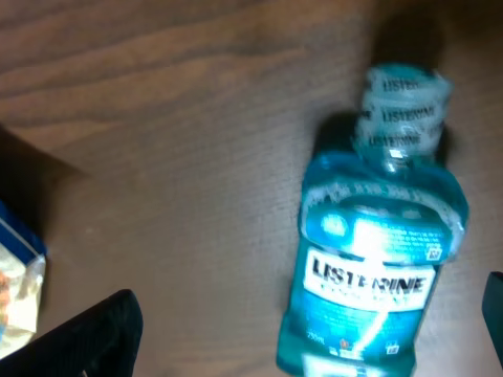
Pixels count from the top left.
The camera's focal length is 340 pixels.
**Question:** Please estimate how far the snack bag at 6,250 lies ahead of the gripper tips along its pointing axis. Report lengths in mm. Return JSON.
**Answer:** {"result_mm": 61}

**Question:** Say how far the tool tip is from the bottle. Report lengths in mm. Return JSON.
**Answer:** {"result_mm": 56}

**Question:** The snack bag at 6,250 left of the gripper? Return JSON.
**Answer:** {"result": true}

